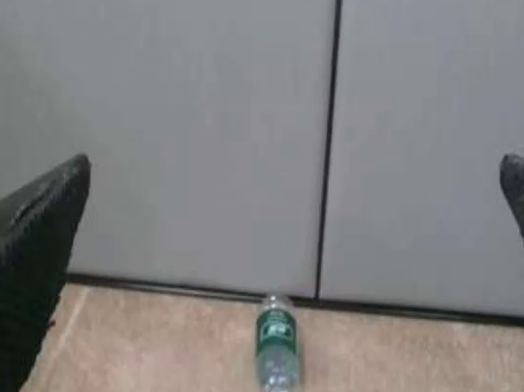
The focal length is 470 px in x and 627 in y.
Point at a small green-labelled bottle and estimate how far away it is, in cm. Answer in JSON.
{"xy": [276, 357], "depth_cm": 60.0}
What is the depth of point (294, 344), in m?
0.617
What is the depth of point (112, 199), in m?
0.694
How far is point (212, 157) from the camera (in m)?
0.649
